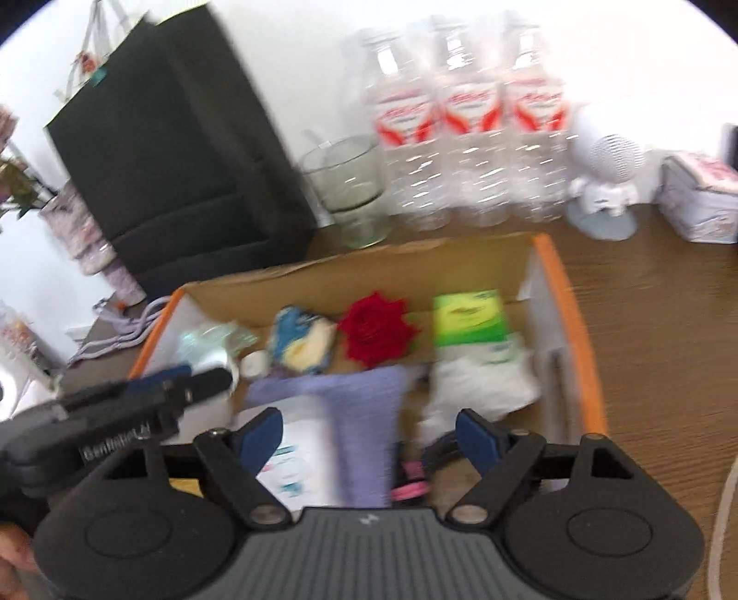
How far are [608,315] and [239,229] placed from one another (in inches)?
13.89

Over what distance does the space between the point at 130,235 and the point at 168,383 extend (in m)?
0.31

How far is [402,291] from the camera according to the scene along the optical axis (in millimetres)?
274

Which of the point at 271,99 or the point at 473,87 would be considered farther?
the point at 271,99

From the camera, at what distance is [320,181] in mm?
307

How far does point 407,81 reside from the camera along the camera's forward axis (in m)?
0.25

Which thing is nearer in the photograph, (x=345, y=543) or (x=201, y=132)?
(x=345, y=543)

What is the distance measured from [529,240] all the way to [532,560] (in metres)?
0.22

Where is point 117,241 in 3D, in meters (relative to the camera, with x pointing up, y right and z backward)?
(0.121, -0.333, -0.350)

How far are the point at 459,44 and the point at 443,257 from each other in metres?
0.20

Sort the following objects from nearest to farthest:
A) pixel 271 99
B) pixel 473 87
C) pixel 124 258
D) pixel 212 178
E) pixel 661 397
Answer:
pixel 661 397, pixel 473 87, pixel 212 178, pixel 271 99, pixel 124 258

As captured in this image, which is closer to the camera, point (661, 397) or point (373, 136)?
point (661, 397)

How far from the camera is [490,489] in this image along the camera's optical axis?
6.4cm

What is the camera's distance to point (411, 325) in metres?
0.26

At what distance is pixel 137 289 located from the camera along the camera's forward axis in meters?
0.46

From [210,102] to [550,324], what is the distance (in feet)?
1.07

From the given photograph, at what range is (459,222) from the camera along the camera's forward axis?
35.5cm

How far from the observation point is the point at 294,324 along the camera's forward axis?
293mm

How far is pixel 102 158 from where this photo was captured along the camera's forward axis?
25.5cm

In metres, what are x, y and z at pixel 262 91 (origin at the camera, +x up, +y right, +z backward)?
(0.265, -0.119, -0.295)

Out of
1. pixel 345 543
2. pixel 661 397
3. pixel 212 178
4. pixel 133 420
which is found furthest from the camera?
pixel 212 178

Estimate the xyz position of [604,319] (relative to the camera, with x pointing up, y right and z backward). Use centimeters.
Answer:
(1.1, 19.3, -23.6)

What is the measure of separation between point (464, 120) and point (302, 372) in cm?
25.8
